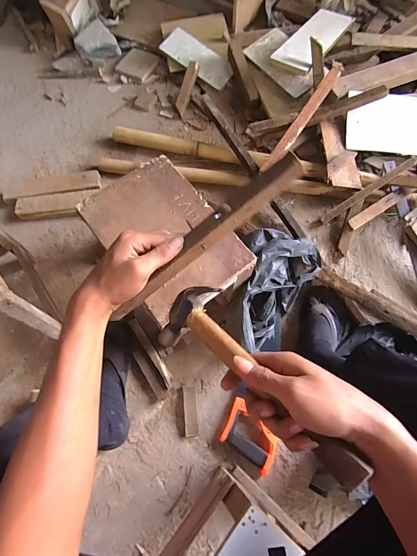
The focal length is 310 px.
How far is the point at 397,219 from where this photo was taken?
35.31 inches

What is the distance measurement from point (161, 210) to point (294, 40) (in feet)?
2.432

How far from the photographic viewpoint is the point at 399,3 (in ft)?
3.474

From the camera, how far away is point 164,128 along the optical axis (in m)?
1.019

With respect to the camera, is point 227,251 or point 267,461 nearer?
point 227,251

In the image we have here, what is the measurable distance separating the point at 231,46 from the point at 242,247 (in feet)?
2.506

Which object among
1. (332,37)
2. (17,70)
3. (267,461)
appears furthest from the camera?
(17,70)

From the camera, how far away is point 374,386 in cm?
49.7

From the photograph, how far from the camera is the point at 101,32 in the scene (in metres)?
1.091

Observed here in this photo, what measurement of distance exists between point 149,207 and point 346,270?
559mm

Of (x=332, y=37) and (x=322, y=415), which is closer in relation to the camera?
(x=322, y=415)

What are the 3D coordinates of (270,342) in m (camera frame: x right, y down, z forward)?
(0.140, 0.147, 0.714)

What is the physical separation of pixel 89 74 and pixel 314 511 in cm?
143.2

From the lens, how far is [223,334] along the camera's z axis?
34.2 centimetres

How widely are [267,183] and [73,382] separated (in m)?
0.279

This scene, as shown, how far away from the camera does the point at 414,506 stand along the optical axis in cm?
25.6

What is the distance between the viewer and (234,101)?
103.4 cm

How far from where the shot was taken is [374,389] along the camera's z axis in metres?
0.495

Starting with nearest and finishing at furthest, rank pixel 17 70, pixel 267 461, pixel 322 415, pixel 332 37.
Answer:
pixel 322 415
pixel 267 461
pixel 332 37
pixel 17 70

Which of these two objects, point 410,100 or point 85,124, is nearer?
point 410,100

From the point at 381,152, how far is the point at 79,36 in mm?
1085

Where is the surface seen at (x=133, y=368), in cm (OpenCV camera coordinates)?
(-17.3, 20.8, 72.5)

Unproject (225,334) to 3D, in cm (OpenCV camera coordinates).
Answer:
(1.9, 6.2, 34.2)
